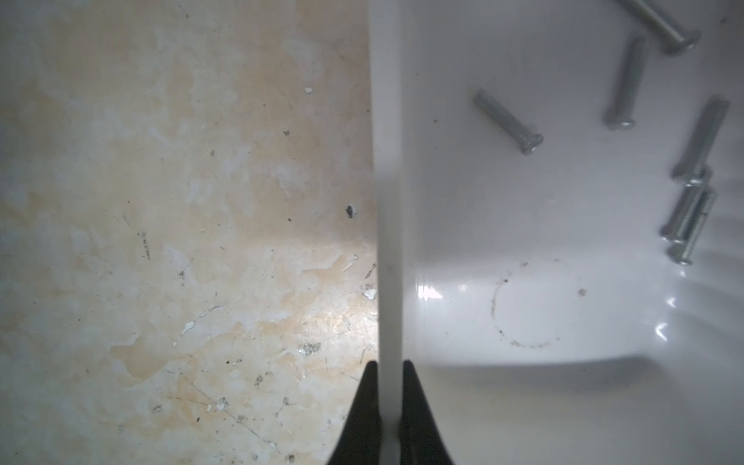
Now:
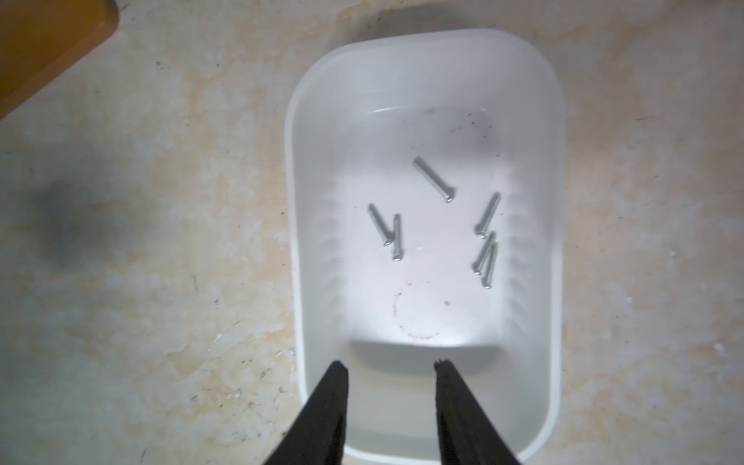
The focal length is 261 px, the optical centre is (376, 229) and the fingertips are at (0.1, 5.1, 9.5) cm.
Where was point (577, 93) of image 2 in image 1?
out of view
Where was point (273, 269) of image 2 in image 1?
[272, 226]
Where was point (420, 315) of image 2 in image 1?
[534, 314]
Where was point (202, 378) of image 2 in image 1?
[167, 383]
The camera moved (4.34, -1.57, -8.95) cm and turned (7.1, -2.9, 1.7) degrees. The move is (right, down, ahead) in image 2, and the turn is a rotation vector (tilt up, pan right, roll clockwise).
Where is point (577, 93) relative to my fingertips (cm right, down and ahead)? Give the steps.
Match in image 1: out of view, so can't triangulate
Depth ≈ 19.5 cm
Right of the camera ≈ 15.1 cm
Down from the camera ≈ -9.5 cm
Offset = (right, down, depth) − fingertips = (15.1, -9.5, 19.5) − (0.1, 5.1, 9.5) = (15.0, -14.6, 10.0) cm
Is that point where the fingertips would close? no
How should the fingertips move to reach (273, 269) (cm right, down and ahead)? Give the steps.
Match in image 1: (272, 226)
Lens distortion: small
Corrected for the turn = (272, 226) rotated by (-7.1, 2.9, -1.7) degrees = (287, 261)
Shift in x = 287 − 273 = 14 px
Pixels from centre = 287 − 376 = -89 px
Depth = (focal length × move right − pixels from centre × move ahead) ÷ shift = (261 × 4.34 − (-89) × (-8.95)) ÷ 14 = (1132.74 − 796.55) ÷ 14 = 336.19 ÷ 14 = 24.0 cm
Right of the camera ≈ -9.5 cm
Down from the camera ≈ 3.4 cm
Offset = (right, down, depth) − fingertips = (-9.5, 3.4, 24.0) − (0.1, 5.1, 9.5) = (-9.6, -1.7, 14.5) cm
Is that point where the fingertips would close? no
